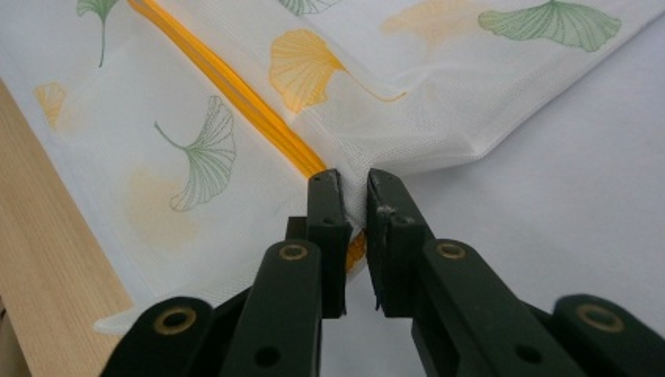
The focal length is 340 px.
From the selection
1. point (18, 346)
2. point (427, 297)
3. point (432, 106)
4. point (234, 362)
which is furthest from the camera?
point (18, 346)

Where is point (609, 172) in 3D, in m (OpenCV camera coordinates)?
(0.115, -0.007, 0.141)

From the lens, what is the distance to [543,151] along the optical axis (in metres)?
0.150

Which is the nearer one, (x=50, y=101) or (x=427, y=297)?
(x=427, y=297)

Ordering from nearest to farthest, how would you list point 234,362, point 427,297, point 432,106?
point 234,362 < point 427,297 < point 432,106

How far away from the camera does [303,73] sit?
0.162m

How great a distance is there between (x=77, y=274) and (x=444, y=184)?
0.665ft

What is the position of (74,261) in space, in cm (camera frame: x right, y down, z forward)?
(-14.7, 4.2, 19.3)

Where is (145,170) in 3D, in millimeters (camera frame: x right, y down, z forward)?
(-102, -10, 186)

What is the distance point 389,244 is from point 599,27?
16.4cm

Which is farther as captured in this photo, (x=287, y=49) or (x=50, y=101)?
(x=50, y=101)

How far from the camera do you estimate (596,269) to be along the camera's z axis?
13.1cm

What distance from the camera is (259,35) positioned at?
0.176m

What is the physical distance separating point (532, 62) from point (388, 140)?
9.0cm

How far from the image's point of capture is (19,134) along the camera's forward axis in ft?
0.774

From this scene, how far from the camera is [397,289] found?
0.259 feet

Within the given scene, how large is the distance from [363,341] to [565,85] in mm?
146

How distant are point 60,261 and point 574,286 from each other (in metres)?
0.259

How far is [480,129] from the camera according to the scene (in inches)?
5.74

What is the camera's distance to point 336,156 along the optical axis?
12.4 centimetres

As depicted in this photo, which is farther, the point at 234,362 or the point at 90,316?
the point at 90,316

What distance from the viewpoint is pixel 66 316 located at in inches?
7.18

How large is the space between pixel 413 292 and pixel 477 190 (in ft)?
0.294
